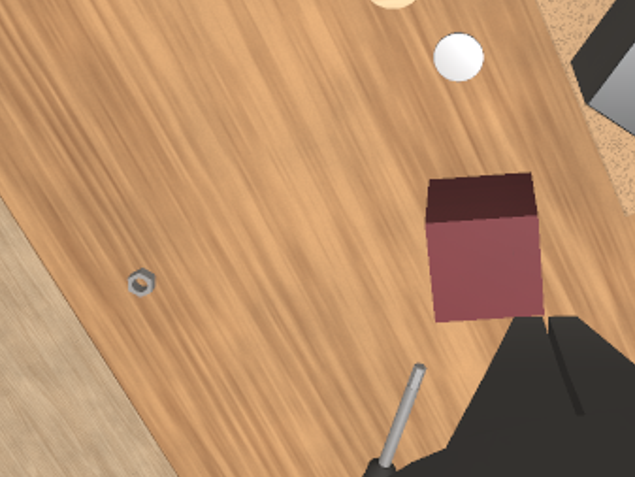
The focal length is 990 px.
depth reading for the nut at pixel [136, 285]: 407 mm.
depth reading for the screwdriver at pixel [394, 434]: 421 mm.
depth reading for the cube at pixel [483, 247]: 357 mm.
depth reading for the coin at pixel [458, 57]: 374 mm.
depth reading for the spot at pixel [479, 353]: 418 mm.
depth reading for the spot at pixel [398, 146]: 388 mm.
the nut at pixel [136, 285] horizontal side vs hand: Left.
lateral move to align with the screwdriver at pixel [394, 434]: Left 40 mm.
